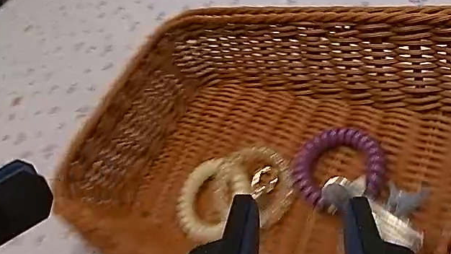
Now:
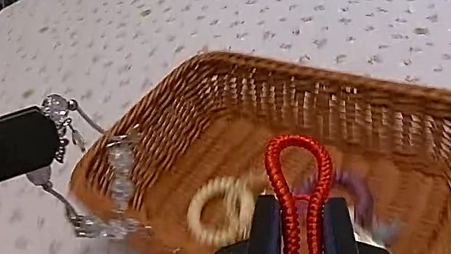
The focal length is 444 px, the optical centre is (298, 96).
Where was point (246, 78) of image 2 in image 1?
[225, 34]
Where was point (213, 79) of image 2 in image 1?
[190, 43]
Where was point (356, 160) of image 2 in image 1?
[364, 110]
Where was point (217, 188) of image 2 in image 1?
[207, 171]
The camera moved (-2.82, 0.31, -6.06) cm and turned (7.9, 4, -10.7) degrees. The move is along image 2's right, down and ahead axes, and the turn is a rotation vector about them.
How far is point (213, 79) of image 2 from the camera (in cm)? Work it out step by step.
Match in image 1: (190, 43)
Lens distortion: small
Without the rotation = (190, 43) rotated by (-7.9, -4, 10.7) degrees = (164, 82)
Disparity in x = 164 - 213 = -49 px
Pixels from centre = 164 - 298 = -134 px
Depth = (focal length × move right - pixels from centre × move ahead) / disparity = (444 × (-2.82) - (-134) × (-6.06)) / (-49) = (-1252.08 - 812.04) / (-49) = -2064.12 / (-49) = 42.1 cm
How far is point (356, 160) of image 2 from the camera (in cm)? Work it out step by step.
Match in image 1: (364, 110)
Lens distortion: small
Without the rotation = (364, 110) rotated by (-7.9, -4, 10.7) degrees = (324, 181)
Disparity in x = 324 - 356 = -32 px
Pixels from centre = 324 - 298 = 26 px
Depth = (focal length × move right - pixels from centre × move ahead) / disparity = (444 × (-2.82) - 26 × (-6.06)) / (-32) = (-1252.08 - (-157.56)) / (-32) = -1094.52 / (-32) = 34.2 cm
